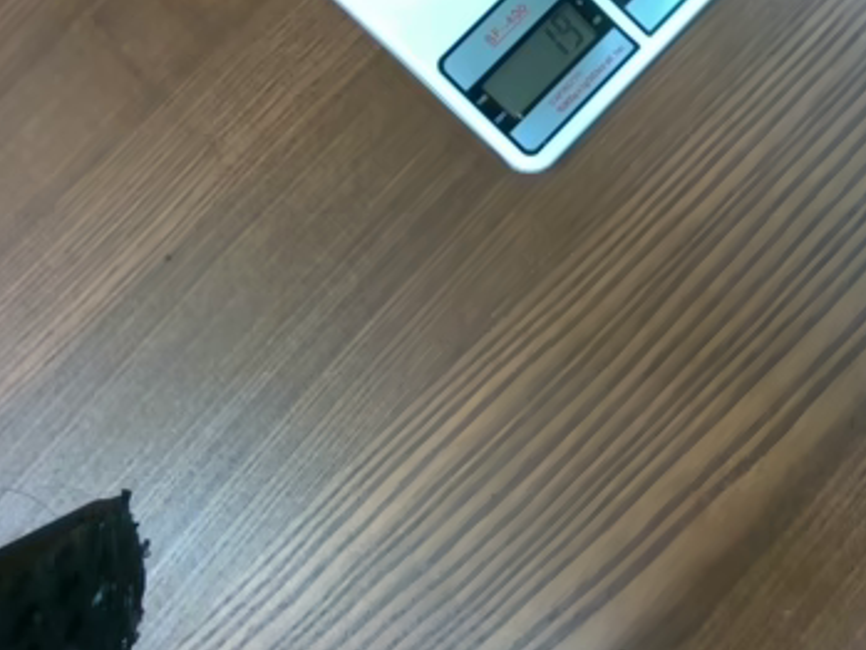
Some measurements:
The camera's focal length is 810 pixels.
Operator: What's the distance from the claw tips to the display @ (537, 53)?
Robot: 10.3 inches.
